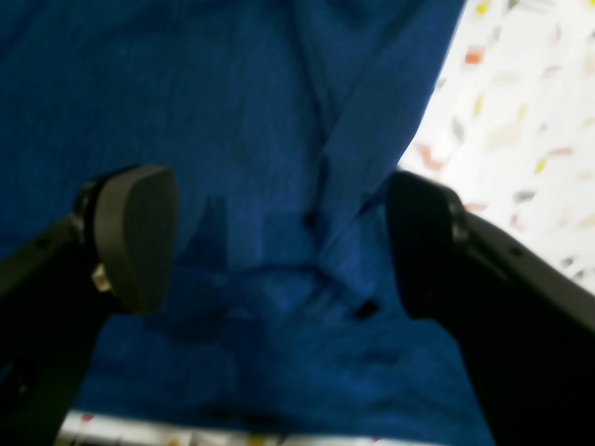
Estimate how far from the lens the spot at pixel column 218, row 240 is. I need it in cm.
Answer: 20.8 centimeters
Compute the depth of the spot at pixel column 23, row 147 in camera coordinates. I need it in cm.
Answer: 20.2 centimeters
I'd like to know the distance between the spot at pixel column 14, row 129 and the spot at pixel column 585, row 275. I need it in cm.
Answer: 35.5 centimeters
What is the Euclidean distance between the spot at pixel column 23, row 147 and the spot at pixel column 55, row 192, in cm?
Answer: 3.3 centimeters
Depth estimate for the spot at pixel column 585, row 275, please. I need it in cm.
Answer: 20.7 centimeters
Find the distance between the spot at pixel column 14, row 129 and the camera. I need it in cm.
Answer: 20.0 centimeters
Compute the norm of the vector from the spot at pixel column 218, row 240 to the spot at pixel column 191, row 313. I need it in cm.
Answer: 5.5 centimeters
